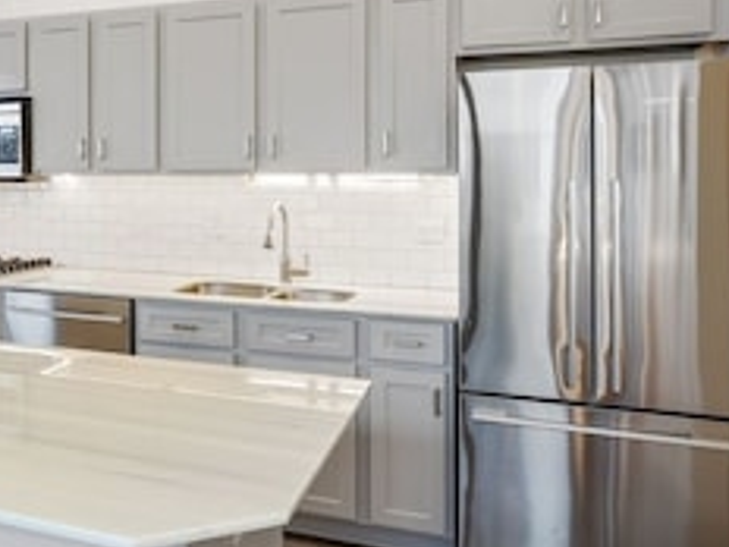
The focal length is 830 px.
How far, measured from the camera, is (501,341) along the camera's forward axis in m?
3.18

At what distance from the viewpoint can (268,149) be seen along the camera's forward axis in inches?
145

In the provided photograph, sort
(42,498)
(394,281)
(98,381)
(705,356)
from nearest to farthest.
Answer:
(42,498), (98,381), (705,356), (394,281)

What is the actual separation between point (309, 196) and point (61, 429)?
2.46 meters

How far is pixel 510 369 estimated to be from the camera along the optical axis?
3181 millimetres

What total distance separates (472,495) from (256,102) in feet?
5.96

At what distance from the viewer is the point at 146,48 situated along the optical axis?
3.75 meters

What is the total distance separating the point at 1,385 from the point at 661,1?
8.96 feet

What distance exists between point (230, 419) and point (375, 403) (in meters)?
1.65

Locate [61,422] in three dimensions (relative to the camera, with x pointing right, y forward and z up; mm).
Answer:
(-651, 1711, -320)

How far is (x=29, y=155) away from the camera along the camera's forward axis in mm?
3940

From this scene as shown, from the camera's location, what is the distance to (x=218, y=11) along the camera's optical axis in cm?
366

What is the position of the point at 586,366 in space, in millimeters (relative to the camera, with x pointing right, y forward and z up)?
(694, 3112, -294)

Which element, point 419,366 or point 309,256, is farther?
point 309,256

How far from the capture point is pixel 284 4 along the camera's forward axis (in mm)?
3606

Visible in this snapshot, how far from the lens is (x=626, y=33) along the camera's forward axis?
3.37 meters

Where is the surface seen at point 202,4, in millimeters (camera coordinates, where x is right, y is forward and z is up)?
(-750, 3664, 1238)

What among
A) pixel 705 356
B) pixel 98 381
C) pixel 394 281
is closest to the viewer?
pixel 98 381

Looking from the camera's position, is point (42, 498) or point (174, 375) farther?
point (174, 375)

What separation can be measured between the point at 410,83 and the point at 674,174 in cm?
106

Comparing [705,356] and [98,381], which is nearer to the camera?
[98,381]

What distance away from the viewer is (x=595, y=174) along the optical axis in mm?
3031

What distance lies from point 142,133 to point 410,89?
1.25 m
